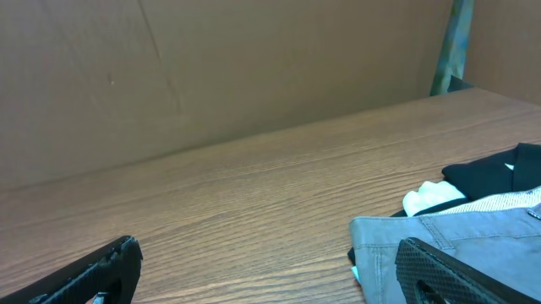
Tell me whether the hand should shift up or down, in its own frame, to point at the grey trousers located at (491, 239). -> down
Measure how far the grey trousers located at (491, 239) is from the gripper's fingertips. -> ~10.4 inches
